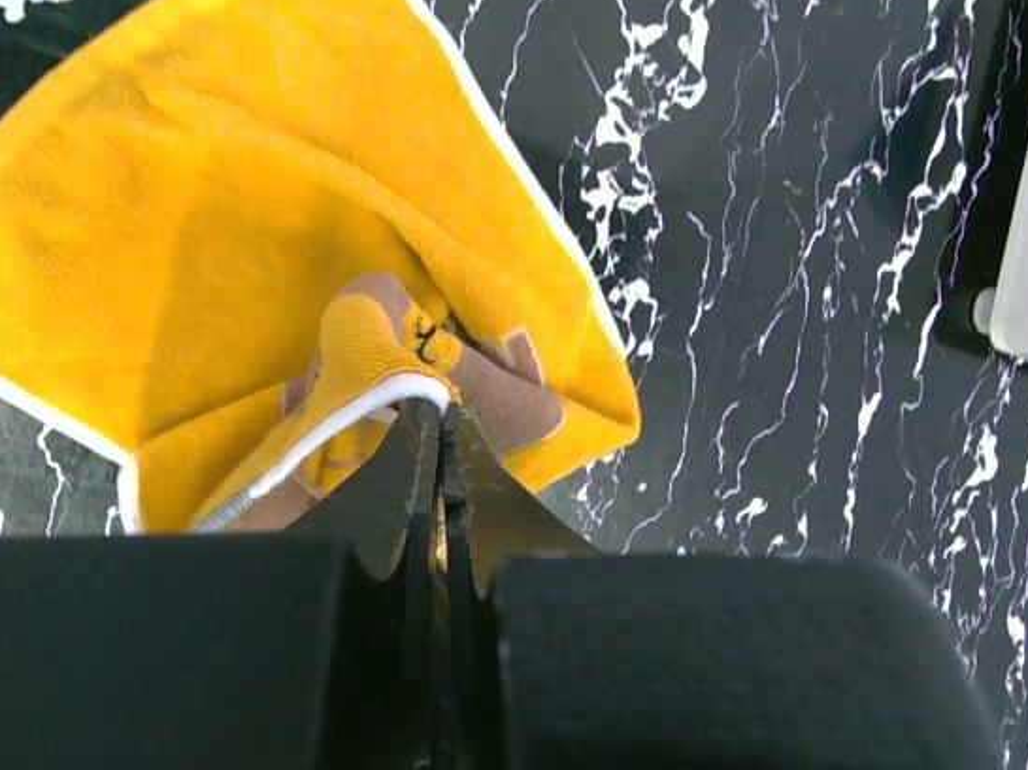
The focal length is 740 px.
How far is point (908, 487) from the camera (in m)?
0.470
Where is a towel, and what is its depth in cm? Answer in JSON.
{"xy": [259, 223], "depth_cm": 29.6}
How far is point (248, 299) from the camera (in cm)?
30.0
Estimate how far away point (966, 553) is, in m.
0.500
